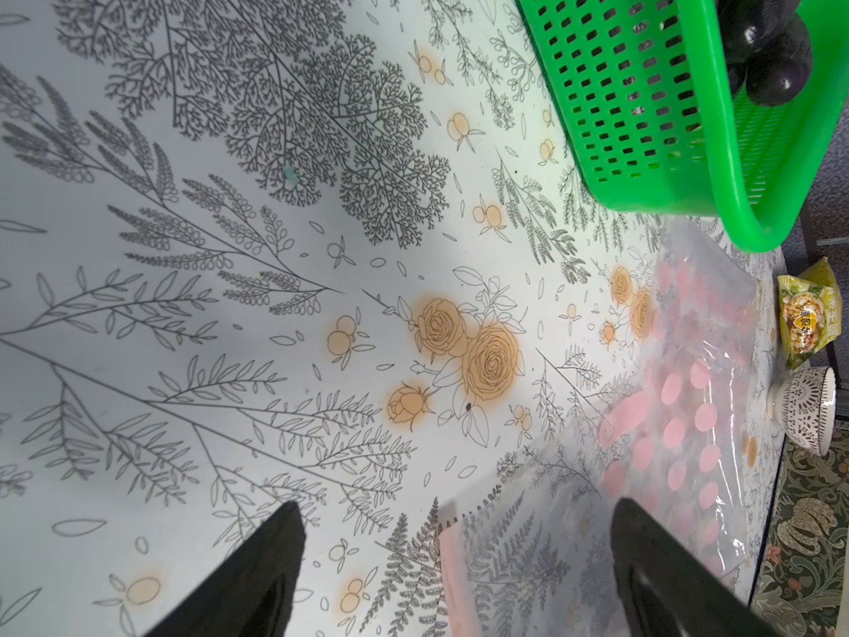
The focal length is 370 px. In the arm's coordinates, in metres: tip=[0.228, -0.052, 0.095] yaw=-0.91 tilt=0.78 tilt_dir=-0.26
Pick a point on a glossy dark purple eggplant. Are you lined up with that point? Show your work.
Glossy dark purple eggplant: at (782, 67)
Where the gripper would land if it went straight down: (340, 431)
Gap right in the image ~ 0.297 m
Gap up in the image ~ 0.209 m
Image right, in the arm's axes = (cos(yaw), sin(yaw)) = (cos(-0.91), sin(-0.91)) = (0.614, -0.790)
Image up, in the arm's axes = (-sin(yaw), cos(yaw)) = (0.790, 0.614)
Move = gap right * image right + gap up * image up = 0.297 * (0.614, -0.790) + 0.209 * (0.790, 0.614) = (0.347, -0.106) m
New position = tip + move = (0.228, -0.052) + (0.347, -0.106) = (0.575, -0.158) m
Length of the move = sqrt(0.347**2 + (-0.106)**2) = 0.363 m
Lined up (within 0.02 m)? 0.363 >= 0.02, so no
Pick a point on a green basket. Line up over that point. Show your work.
Green basket: at (674, 150)
Where the gripper would land if it went straight down: (340, 431)
Gap right in the image ~ 0.147 m
Gap up in the image ~ 0.122 m
Image right, in the arm's axes = (cos(yaw), sin(yaw)) = (cos(-0.91), sin(-0.91)) = (0.614, -0.790)
Image up, in the arm's axes = (-sin(yaw), cos(yaw)) = (0.790, 0.614)
Move = gap right * image right + gap up * image up = 0.147 * (0.614, -0.790) + 0.122 * (0.790, 0.614) = (0.187, -0.041) m
New position = tip + move = (0.228, -0.052) + (0.187, -0.041) = (0.415, -0.093) m
Length of the move = sqrt(0.187**2 + (-0.041)**2) = 0.191 m
Lined up before the move (within 0.02 m)? 0.191 >= 0.02, so no
